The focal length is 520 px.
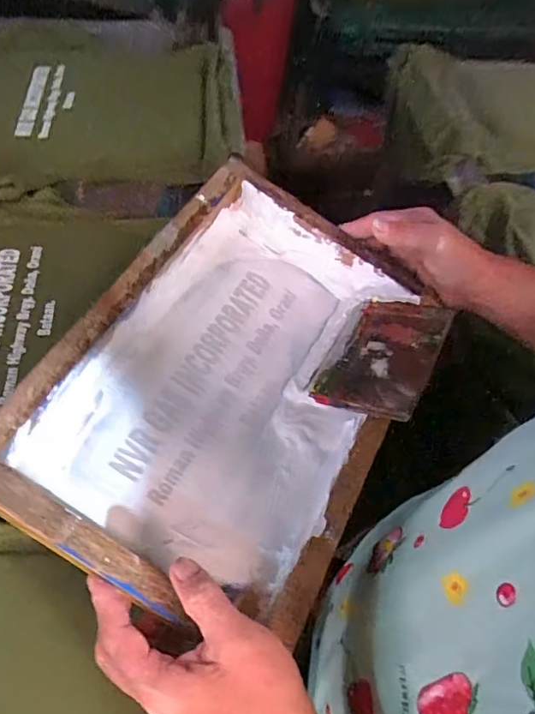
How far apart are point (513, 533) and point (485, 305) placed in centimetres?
30.1

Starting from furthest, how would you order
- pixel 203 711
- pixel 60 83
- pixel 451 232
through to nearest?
pixel 60 83 → pixel 451 232 → pixel 203 711

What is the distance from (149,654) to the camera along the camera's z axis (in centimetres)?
29.4

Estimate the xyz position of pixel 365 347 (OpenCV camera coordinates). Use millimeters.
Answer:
(92, -7, 516)

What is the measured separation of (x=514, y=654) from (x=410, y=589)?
0.101 metres

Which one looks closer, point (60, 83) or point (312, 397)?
point (312, 397)

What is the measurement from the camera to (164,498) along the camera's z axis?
411 mm

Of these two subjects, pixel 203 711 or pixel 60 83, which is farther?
pixel 60 83

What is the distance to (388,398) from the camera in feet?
1.517

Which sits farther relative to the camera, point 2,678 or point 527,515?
point 2,678

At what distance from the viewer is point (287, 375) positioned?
1.683 ft

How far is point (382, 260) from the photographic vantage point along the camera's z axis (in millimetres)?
583

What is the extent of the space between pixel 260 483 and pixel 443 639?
0.186 m

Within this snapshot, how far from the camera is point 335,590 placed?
0.474 m

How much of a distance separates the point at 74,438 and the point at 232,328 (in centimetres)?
19.4

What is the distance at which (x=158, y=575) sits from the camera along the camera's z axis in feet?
1.122

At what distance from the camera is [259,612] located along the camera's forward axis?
1.229 feet

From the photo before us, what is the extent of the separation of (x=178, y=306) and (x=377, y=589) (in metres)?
0.316

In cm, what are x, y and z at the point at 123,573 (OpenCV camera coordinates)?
(-10.0, 15.0, 33.5)

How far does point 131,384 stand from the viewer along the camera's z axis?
45.6 cm

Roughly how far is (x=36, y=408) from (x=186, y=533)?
15.4cm

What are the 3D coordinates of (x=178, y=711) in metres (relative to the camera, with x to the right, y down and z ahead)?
(-0.053, 0.210, 0.279)

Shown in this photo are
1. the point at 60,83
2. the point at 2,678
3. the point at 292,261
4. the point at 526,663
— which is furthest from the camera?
the point at 60,83
